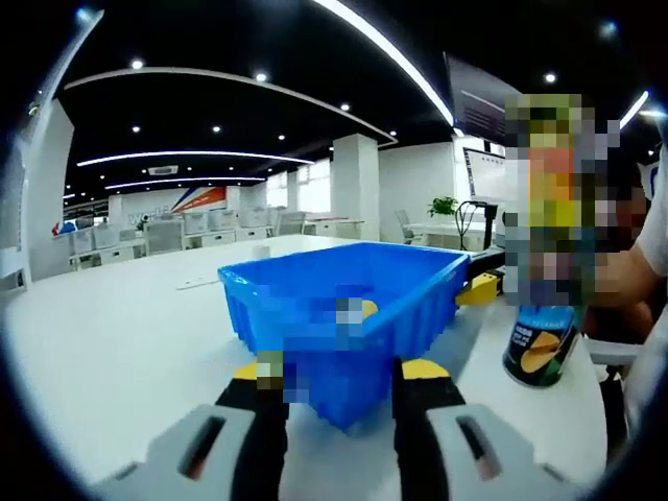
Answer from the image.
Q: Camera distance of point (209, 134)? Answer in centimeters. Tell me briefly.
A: From where the picture was taken, point (209, 134) is about 338.6 cm away.
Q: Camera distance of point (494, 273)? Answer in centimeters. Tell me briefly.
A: From where the picture was taken, point (494, 273) is about 20.1 cm away.
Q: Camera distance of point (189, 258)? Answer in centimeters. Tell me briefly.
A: From where the picture was taken, point (189, 258) is about 60.4 cm away.
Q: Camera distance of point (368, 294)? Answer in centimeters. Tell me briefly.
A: From where the picture was taken, point (368, 294) is about 30.2 cm away.
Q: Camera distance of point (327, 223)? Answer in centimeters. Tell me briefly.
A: From where the picture was taken, point (327, 223) is about 320.3 cm away.
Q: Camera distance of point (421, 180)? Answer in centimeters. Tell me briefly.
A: From where the picture was taken, point (421, 180) is about 445.3 cm away.
